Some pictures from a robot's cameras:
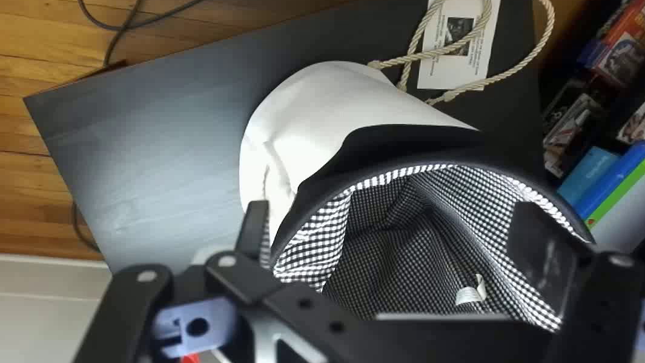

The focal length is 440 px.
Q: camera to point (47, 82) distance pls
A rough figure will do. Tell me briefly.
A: About 1144 mm.
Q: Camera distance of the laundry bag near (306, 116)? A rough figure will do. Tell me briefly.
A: About 556 mm from the camera.
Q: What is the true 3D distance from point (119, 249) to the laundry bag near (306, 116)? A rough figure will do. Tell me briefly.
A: roughly 535 mm
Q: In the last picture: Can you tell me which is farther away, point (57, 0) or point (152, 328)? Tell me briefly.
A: Farther: point (57, 0)
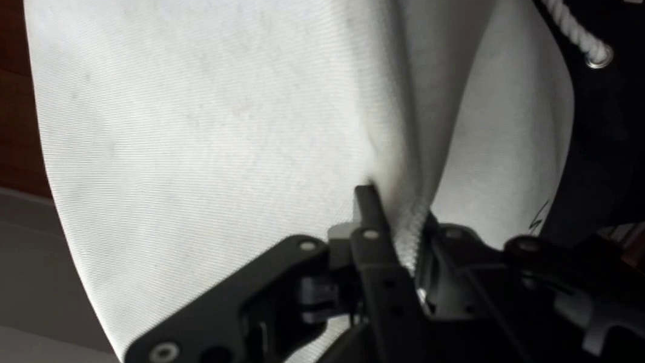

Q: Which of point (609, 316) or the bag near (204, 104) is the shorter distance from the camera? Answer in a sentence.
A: Point (609, 316) is closer.
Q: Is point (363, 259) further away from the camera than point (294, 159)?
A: No.
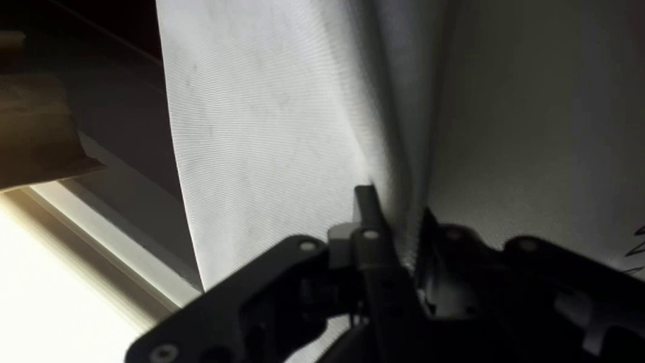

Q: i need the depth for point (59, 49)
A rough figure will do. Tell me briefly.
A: Roughly 1244 mm.
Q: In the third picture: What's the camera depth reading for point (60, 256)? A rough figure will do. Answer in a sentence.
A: That's 621 mm.
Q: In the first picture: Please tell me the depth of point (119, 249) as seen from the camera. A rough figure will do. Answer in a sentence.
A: Point (119, 249) sits about 862 mm away.
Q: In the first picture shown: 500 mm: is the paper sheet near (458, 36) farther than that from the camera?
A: Yes.
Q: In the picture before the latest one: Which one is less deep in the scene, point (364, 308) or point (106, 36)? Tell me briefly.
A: Point (364, 308), I think.
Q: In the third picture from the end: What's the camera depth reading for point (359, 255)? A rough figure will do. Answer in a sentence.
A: The depth is 835 mm.
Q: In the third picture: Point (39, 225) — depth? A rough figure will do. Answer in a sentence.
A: The camera is 636 mm from point (39, 225).
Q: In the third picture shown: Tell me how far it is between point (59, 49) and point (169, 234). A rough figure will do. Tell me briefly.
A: Looks like 898 mm.
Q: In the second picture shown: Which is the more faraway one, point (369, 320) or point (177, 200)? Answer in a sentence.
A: Point (177, 200) is further.
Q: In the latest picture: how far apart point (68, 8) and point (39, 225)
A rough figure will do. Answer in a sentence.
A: I'd say 1139 mm.
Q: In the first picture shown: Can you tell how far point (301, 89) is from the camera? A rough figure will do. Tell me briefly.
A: About 665 mm from the camera.
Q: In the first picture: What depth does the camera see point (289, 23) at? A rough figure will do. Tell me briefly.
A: 749 mm, roughly.
